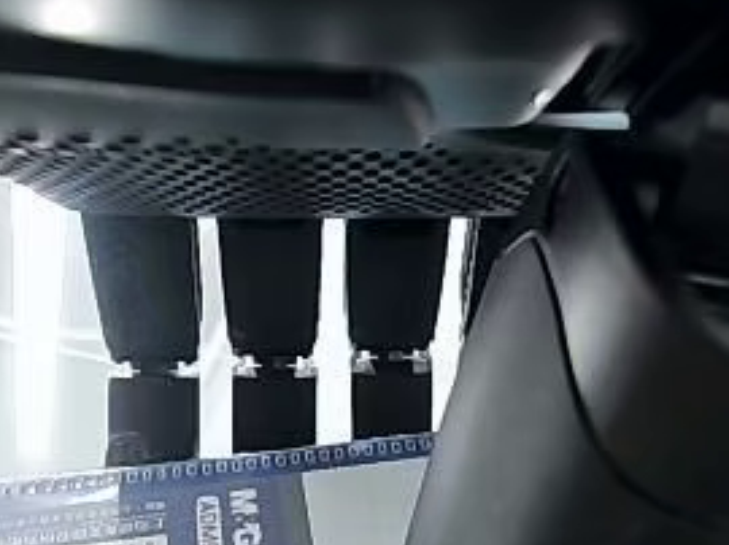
Query: Pixel (171, 435) is further than pixel (28, 1) by how much?
Result: Approximately 9.1cm
Query: Does the camera see pixel (549, 136) at a greater distance than pixel (479, 233)? (Y/N)
Result: N
Query: Tell me how far into the scene pixel (589, 535) sits, measured from the camera.
Result: Approximately 5.9cm
Query: Quick one: depth of pixel (311, 411)?
Result: Approximately 15.4cm
Query: Say how far pixel (479, 233) is from pixel (28, 1).
Result: Approximately 7.3cm
